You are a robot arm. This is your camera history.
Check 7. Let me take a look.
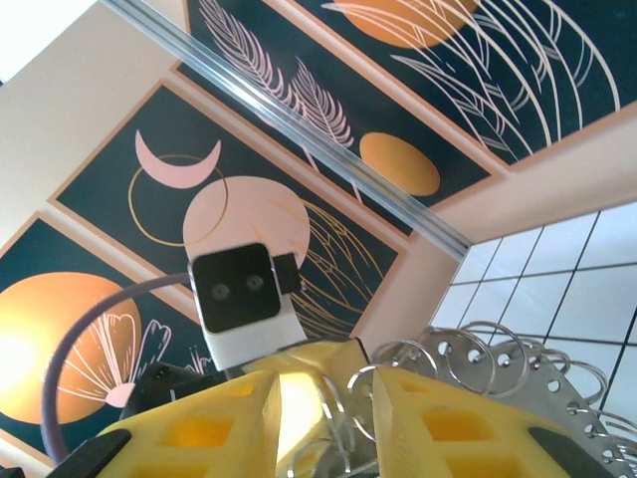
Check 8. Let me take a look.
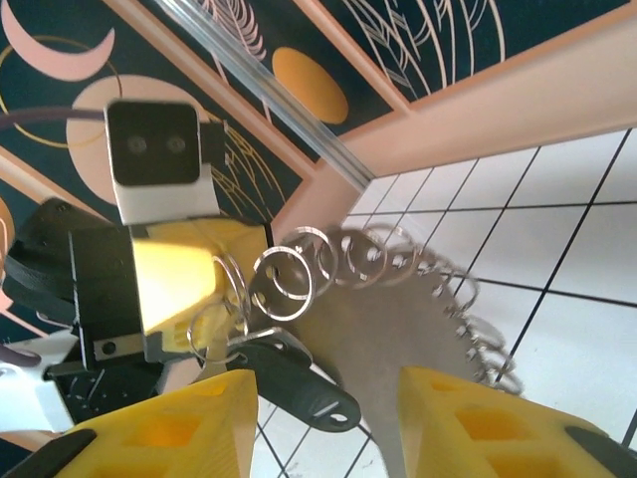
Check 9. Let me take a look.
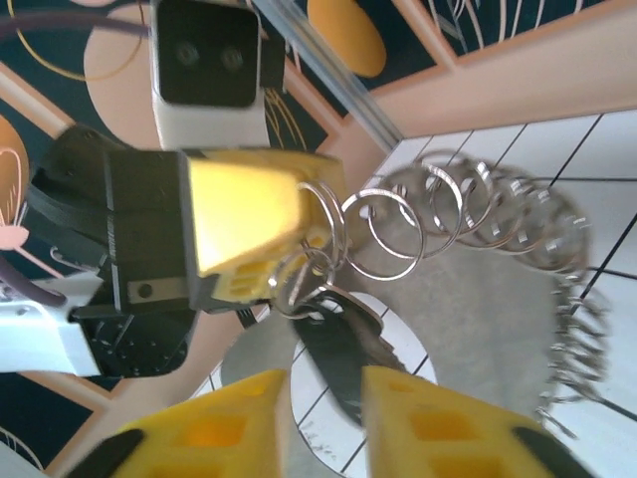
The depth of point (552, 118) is 20.0 inches.
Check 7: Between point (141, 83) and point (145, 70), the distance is 1.2 inches.
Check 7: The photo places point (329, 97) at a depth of 28.0 inches.
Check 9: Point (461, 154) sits 24.0 inches from the camera.
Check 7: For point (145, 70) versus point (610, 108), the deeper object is point (145, 70).
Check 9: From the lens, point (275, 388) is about 3.1 inches away.
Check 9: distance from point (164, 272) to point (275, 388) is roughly 4.2 inches
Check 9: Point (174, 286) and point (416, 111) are 26.3 inches apart.
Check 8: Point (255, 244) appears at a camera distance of 5.7 inches.
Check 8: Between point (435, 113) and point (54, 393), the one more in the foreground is point (54, 393).
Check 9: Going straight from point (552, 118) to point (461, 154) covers 5.3 inches.
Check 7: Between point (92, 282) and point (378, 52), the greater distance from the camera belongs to point (92, 282).
